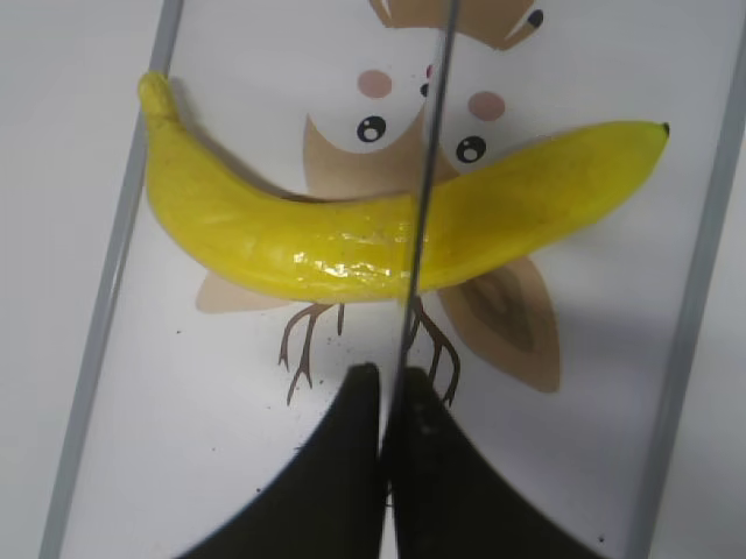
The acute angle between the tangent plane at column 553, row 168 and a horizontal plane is 16°.
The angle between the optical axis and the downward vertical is 5°.
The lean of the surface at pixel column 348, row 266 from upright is 84°.
